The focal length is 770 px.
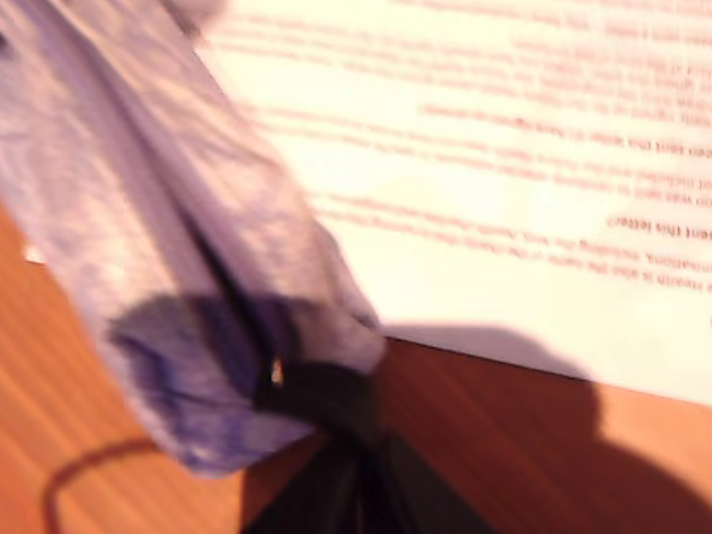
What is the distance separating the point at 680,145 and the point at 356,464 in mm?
129

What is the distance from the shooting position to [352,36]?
21.7 centimetres

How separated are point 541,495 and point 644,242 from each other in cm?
6.7

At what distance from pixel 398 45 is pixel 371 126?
0.024 metres

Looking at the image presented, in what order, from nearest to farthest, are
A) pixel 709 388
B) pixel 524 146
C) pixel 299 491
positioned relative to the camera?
pixel 299 491 → pixel 709 388 → pixel 524 146

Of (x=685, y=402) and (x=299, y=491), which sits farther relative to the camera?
(x=685, y=402)

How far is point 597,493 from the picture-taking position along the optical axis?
181 mm

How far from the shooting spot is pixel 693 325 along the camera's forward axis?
0.611 feet

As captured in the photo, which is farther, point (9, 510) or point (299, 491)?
point (9, 510)

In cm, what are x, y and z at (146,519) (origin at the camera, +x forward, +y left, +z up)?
(19.4, 5.3, -6.3)

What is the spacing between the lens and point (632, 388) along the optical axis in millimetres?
185

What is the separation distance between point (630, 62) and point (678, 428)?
9.3cm

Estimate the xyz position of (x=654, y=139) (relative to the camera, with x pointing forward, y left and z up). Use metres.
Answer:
(0.198, -0.075, 0.032)

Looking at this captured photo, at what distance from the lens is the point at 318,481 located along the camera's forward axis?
0.350 feet

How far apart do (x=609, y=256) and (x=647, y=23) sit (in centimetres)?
6.3

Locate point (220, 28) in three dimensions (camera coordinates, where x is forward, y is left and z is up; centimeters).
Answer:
(22.3, 3.9, 6.8)

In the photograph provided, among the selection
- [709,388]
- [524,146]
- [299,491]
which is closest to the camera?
[299,491]

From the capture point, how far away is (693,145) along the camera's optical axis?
19.6 cm

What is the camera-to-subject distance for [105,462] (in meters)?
0.199

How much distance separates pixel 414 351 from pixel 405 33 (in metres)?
0.087

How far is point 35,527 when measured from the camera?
198 millimetres

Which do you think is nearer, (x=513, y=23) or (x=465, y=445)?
(x=465, y=445)

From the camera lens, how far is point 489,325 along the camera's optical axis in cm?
19.3
